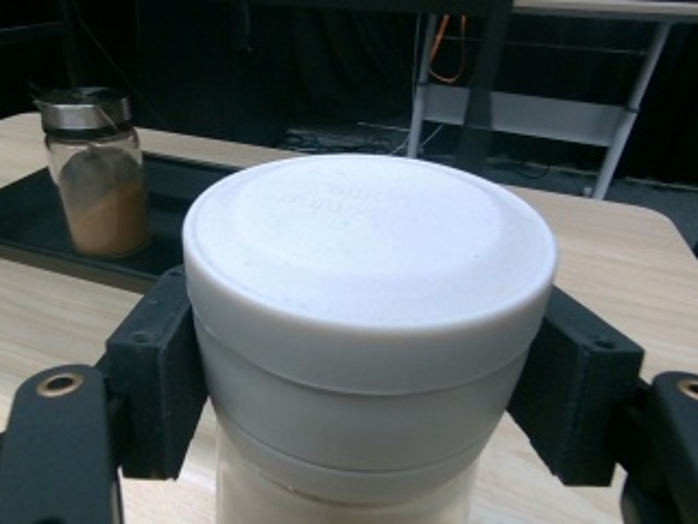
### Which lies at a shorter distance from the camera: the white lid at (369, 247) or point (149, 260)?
The white lid at (369, 247).

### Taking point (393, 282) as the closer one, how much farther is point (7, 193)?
34.0 centimeters.

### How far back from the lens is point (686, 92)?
176.8 centimeters.

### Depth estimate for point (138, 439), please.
6.8 centimeters.

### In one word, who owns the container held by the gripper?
Unknown

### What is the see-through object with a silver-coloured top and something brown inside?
It is a glass jar with a metal lid, partly filled with a brown substance.

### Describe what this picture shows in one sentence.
A black two-fingered gripper holds a container with a white lid above a light wooden table, with a glass jar of brown powder on a dark tray behind it.

